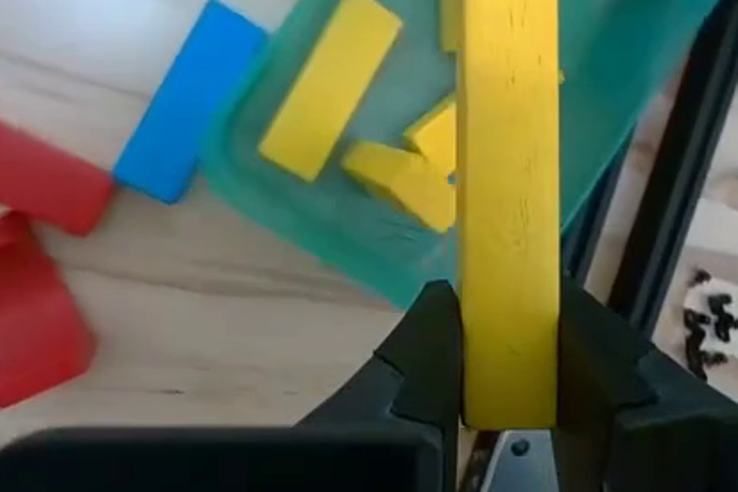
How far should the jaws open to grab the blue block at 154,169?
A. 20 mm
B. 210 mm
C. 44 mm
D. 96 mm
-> A. 20 mm
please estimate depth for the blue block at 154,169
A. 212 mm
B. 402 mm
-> A. 212 mm
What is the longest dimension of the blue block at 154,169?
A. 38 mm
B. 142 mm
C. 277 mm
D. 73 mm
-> D. 73 mm
